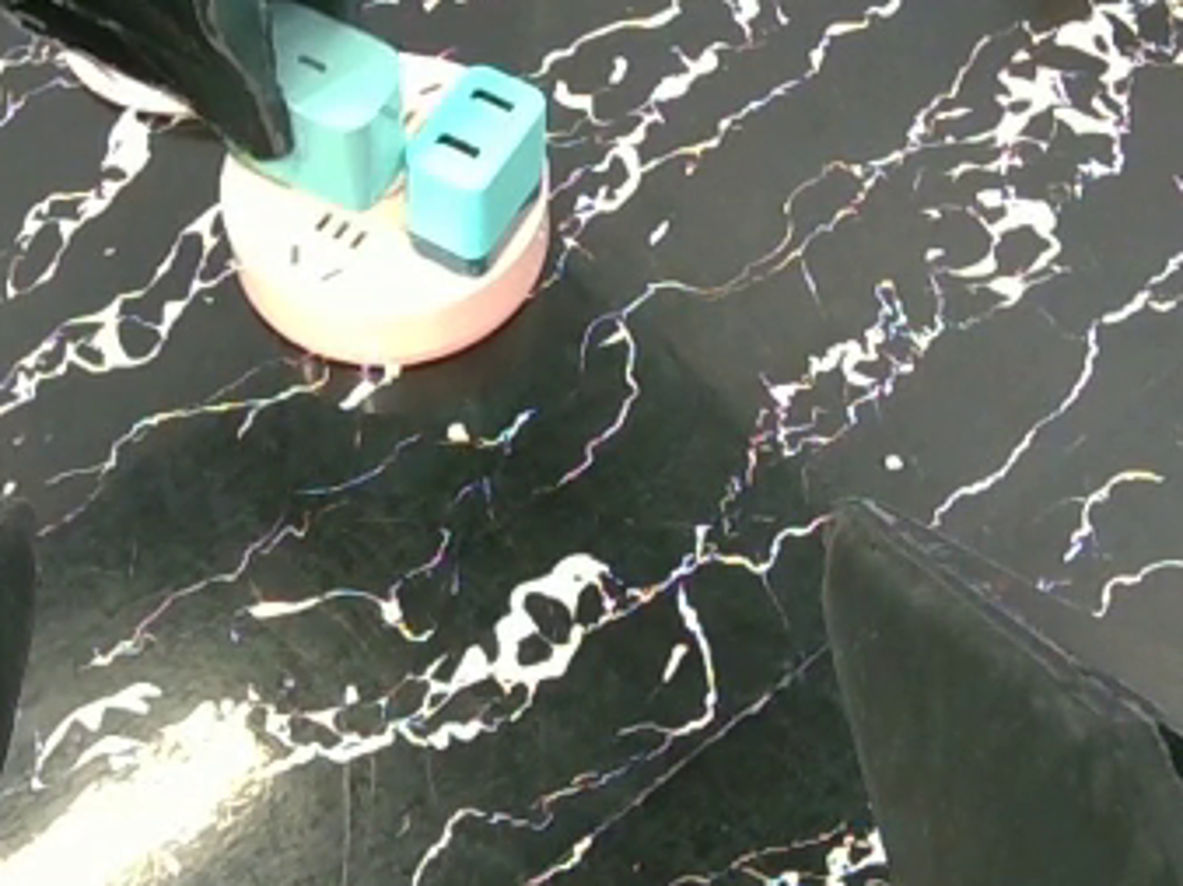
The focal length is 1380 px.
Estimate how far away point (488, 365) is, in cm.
41.7
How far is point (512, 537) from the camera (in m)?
0.389
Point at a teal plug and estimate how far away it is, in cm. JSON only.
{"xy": [337, 71], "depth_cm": 33.7}
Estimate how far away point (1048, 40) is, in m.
0.473
